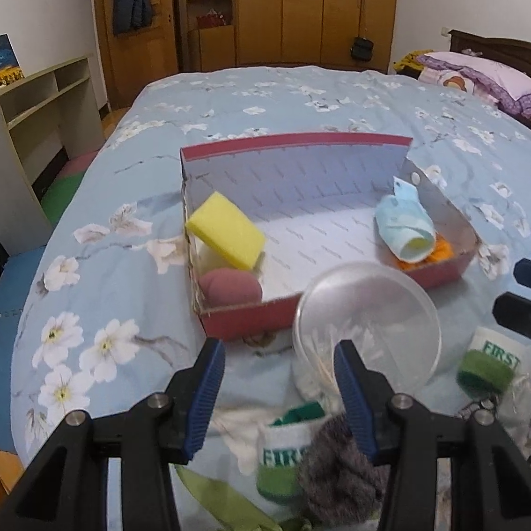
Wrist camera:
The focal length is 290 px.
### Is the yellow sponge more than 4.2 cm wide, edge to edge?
yep

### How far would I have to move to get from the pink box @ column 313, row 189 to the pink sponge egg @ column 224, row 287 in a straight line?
19.0 cm

